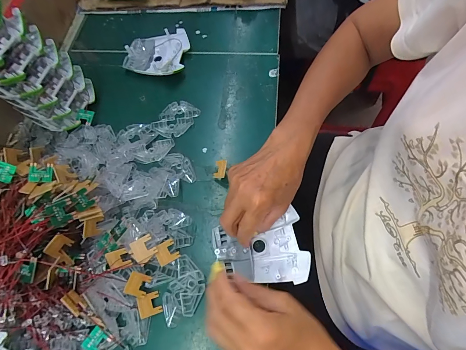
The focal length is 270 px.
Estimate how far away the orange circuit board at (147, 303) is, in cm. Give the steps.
Opposite edges: (145, 293), (151, 316)
Actual span ≈ 2.8 cm
Span in pixels = √((151 − 145)² + (316 − 293)²) = 24 px
Depth = focal length × actual span / span in pixels = 270 × 2.8 / 24 = 31.5 cm
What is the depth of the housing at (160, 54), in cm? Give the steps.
Opposite edges: (124, 47), (190, 47)
Actual span ≈ 11.8 cm
Span in pixels = 190 − 124 = 66 px
Depth = focal length × actual span / span in pixels = 270 × 11.8 / 66 = 48.3 cm
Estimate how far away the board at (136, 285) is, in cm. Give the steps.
Opposite edges: (141, 273), (133, 296)
Actual span ≈ 2.9 cm
Span in pixels = √((141 − 133)² + (296 − 273)²) = 24 px
Depth = focal length × actual span / span in pixels = 270 × 2.9 / 24 = 32.6 cm
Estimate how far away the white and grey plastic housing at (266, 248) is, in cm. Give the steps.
Opposite edges: (214, 254), (310, 254)
Actual span ≈ 11.7 cm
Span in pixels = 310 − 214 = 96 px
Depth = focal length × actual span / span in pixels = 270 × 11.7 / 96 = 32.9 cm
